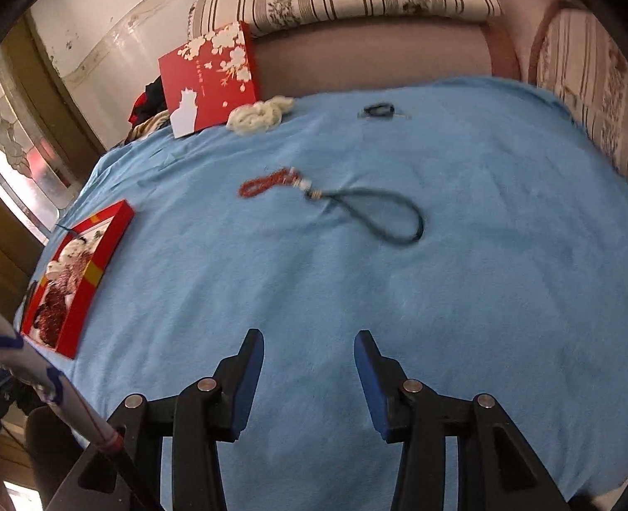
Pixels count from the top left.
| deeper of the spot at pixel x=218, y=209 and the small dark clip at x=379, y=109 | the small dark clip at x=379, y=109 |
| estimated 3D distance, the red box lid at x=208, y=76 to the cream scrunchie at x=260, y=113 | 19.9 cm |
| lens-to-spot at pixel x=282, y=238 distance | 23.4 cm |
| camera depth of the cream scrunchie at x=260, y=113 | 39.8 cm |
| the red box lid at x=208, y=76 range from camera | 42.6 cm |
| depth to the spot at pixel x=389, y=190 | 23.9 cm |
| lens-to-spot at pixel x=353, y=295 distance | 18.2 cm |
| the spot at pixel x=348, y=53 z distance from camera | 42.9 cm |
